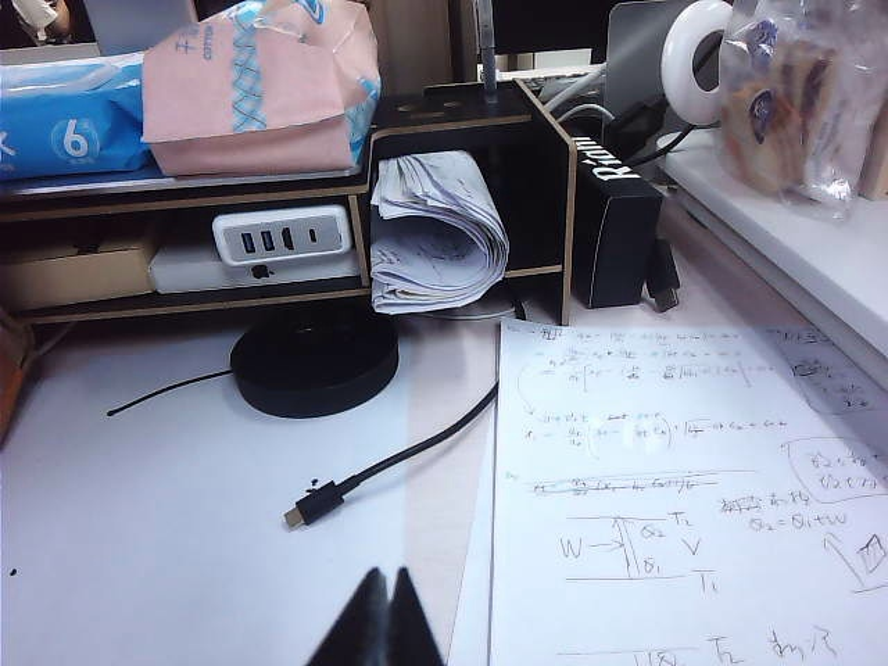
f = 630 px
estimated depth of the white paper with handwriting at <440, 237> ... 39.8 cm
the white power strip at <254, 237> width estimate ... 3.0 cm
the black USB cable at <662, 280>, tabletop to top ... 3.7 cm
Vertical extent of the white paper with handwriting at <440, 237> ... 11.0 cm
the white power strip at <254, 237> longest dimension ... 7.7 cm
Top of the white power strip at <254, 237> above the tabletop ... 9.1 cm
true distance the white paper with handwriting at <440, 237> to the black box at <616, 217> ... 11.2 cm
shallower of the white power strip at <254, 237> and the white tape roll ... The white power strip
